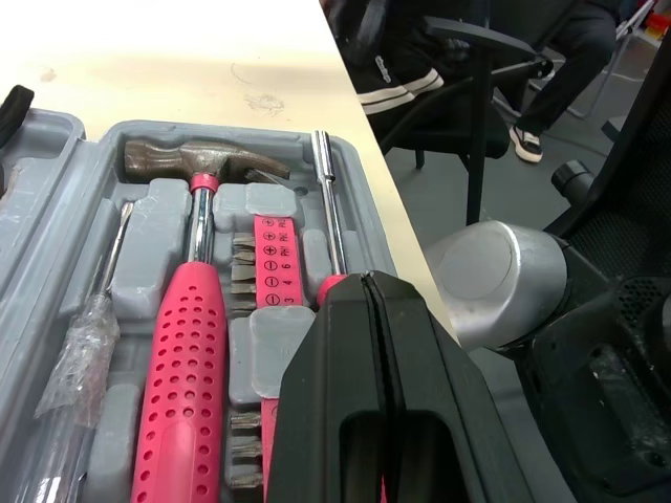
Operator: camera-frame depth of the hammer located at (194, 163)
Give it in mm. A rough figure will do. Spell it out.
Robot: One hundred eighty-four millimetres.
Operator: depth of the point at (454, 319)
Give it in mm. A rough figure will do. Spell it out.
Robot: Two hundred eighty-seven millimetres.
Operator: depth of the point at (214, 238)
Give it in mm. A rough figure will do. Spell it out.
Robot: One hundred sixty-four millimetres.
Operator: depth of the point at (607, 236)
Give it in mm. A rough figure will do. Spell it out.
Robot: Four hundred ninety-seven millimetres.
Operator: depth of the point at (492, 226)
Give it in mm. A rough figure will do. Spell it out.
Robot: Two hundred ninety-five millimetres.
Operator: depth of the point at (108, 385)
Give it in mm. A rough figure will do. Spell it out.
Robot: One hundred eighteen millimetres.
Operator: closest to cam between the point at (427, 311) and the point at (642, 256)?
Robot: The point at (427, 311).
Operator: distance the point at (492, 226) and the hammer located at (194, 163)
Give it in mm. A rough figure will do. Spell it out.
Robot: Two hundred eleven millimetres.
